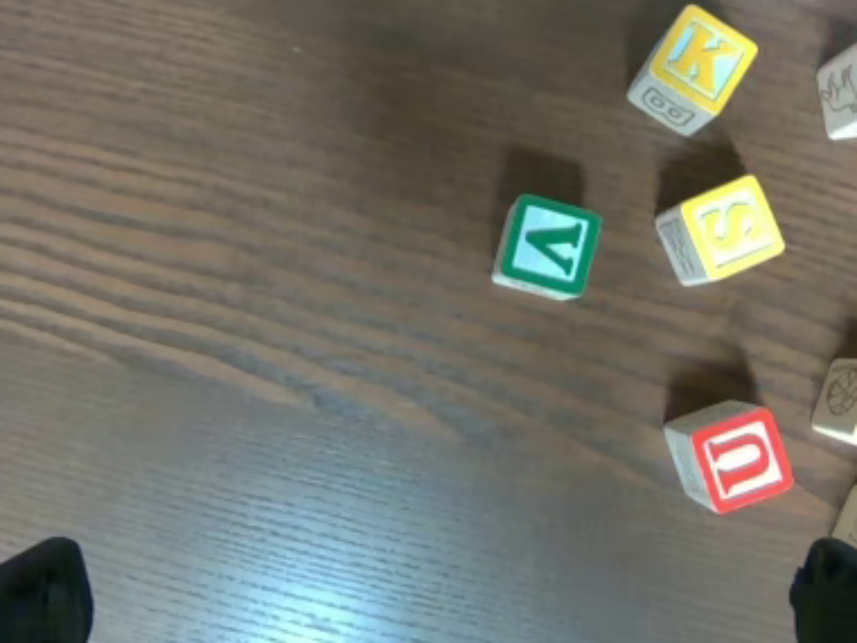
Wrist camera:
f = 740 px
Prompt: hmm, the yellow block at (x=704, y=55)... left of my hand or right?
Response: Right.

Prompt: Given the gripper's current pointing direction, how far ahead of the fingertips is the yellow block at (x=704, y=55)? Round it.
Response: About 20 centimetres.

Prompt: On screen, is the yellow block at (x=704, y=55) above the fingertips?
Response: Yes.

